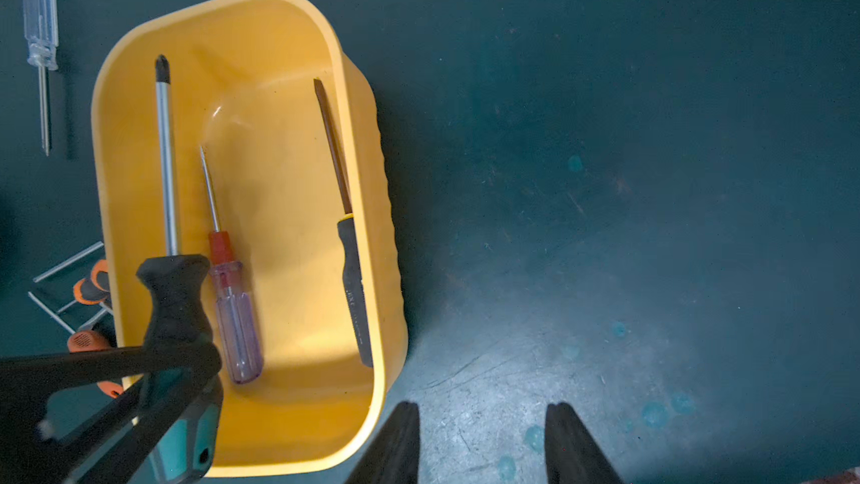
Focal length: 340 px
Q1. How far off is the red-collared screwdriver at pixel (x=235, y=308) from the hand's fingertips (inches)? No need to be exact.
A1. around 9 inches

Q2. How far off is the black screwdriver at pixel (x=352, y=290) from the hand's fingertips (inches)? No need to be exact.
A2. around 6 inches

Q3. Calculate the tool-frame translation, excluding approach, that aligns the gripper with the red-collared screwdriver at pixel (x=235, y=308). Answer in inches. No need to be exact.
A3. 7 inches left, 3 inches down

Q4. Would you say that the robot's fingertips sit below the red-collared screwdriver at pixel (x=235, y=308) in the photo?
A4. yes

